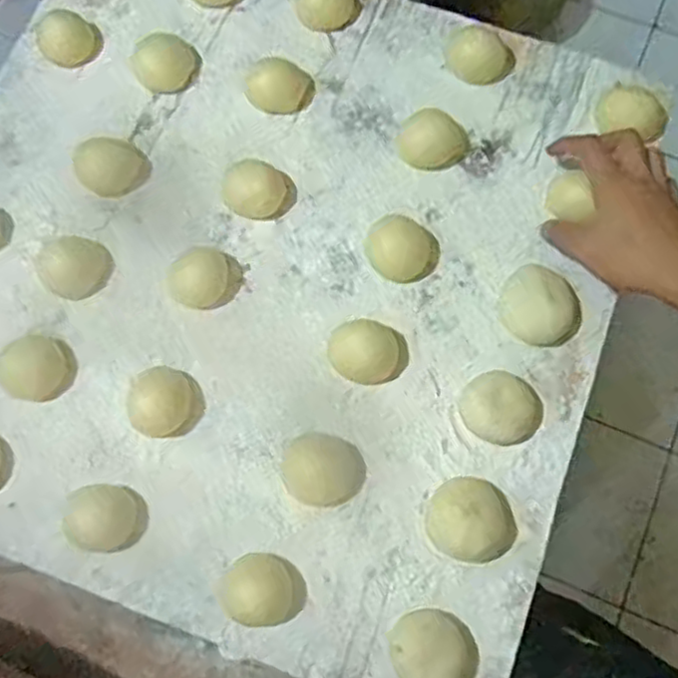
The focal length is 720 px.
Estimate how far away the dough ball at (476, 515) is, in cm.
51.9
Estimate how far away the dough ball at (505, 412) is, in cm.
53.8
